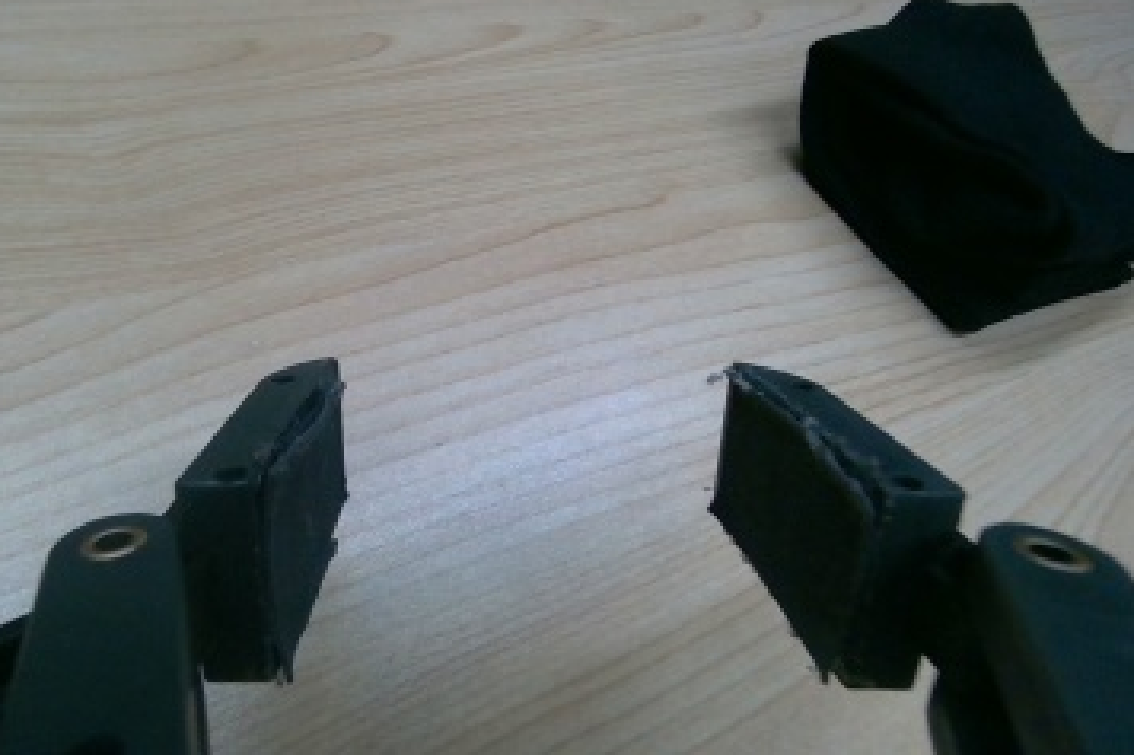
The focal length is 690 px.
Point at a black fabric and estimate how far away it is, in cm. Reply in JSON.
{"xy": [960, 167], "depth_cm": 17.5}
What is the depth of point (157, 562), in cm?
6.2
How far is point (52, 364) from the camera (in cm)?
13.3
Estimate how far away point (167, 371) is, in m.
0.14
